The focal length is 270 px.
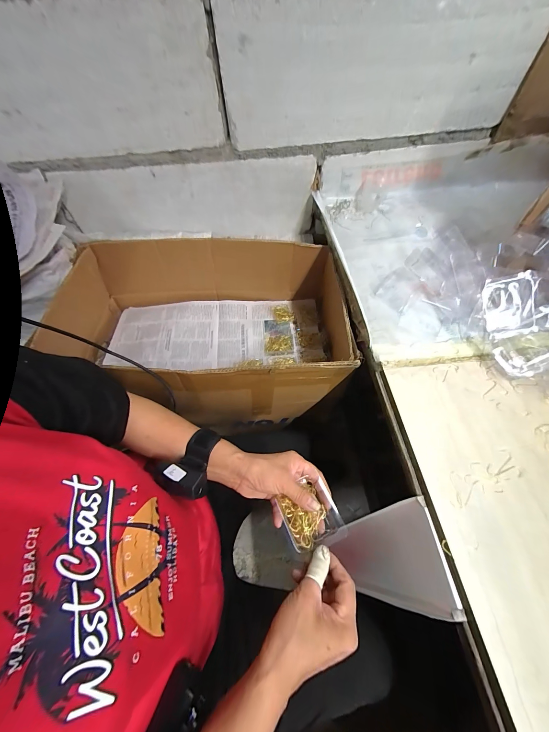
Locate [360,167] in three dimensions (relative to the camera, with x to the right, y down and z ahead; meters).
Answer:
(0.206, -0.473, 0.642)

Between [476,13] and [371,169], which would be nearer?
[476,13]

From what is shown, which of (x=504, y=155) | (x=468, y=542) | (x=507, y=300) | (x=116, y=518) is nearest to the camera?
(x=116, y=518)

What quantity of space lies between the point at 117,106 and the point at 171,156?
0.365ft

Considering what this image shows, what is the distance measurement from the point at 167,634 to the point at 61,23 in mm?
845

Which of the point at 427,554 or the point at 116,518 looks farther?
the point at 427,554

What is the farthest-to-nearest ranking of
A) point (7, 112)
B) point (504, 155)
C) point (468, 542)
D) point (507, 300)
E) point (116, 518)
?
1. point (504, 155)
2. point (7, 112)
3. point (507, 300)
4. point (468, 542)
5. point (116, 518)

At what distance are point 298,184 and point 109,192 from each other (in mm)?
450

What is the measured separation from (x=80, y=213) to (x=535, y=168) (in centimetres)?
112.8

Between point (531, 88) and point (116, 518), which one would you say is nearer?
point (116, 518)

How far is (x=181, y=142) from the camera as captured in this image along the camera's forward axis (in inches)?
22.38

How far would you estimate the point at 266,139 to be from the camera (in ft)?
1.91

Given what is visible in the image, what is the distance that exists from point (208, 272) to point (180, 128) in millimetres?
291

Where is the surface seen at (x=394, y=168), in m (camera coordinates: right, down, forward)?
(0.283, -0.465, 0.636)

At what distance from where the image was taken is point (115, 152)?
0.57m

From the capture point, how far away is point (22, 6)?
0.41 meters

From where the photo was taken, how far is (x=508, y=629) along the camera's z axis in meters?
0.27

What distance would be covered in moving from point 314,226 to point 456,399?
579mm

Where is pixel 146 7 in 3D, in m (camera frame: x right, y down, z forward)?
(-0.201, -0.565, 0.425)

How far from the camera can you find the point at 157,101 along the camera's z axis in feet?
1.68

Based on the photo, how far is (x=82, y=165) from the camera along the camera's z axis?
0.59 metres

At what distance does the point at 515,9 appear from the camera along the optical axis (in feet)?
1.50

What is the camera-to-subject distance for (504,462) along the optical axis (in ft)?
1.16
